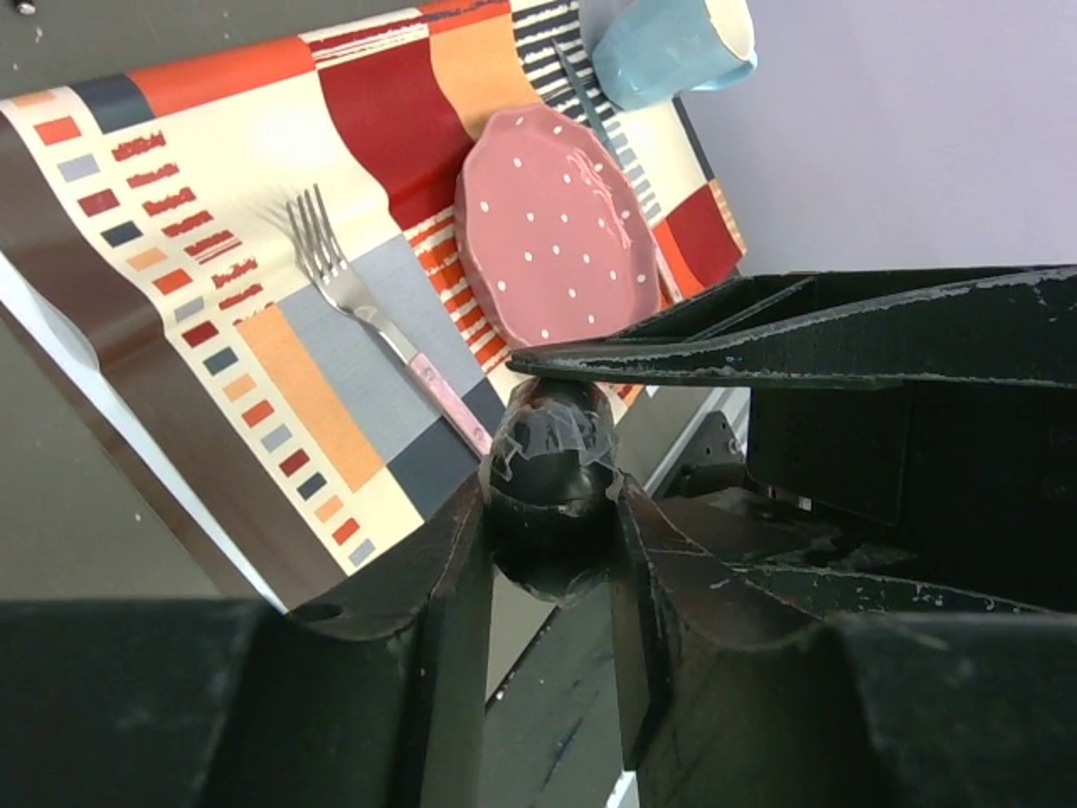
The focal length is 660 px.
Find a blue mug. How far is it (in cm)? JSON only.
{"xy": [673, 51], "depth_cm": 49.6}
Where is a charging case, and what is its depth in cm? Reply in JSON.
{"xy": [547, 463], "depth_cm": 11.9}
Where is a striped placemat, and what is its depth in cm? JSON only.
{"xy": [219, 253], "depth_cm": 28.8}
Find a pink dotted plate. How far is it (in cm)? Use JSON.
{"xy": [556, 211], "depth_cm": 46.3}
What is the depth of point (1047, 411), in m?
0.127
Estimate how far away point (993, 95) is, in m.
0.537
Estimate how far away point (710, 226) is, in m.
0.638
